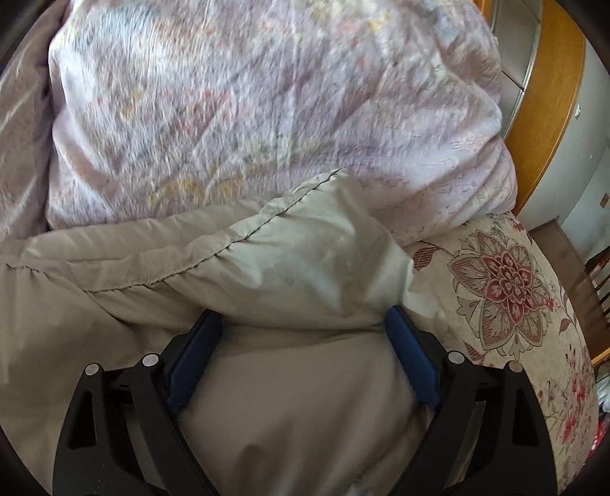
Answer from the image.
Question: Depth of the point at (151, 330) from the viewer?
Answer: Its depth is about 9.7 centimetres.

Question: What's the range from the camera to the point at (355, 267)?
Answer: Roughly 10.6 centimetres.

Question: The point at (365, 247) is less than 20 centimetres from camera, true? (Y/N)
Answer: Y

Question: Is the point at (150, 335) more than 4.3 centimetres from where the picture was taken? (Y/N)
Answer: Y

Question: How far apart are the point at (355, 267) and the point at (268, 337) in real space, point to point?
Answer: About 5.5 centimetres, straight-line.

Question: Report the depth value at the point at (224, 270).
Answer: Looks like 10.0 centimetres.

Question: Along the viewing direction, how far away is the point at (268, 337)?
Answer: Estimated at 11.1 centimetres.

